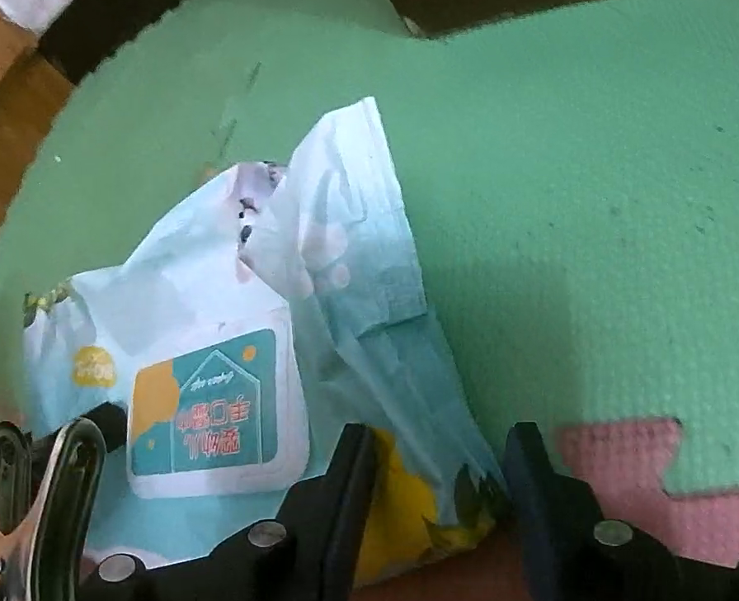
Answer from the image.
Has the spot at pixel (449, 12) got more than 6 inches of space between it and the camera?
Yes.
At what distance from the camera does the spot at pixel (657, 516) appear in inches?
4.0 inches.
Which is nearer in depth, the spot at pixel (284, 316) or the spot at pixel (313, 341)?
The spot at pixel (313, 341).
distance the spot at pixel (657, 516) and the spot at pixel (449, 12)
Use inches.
8.6 inches.
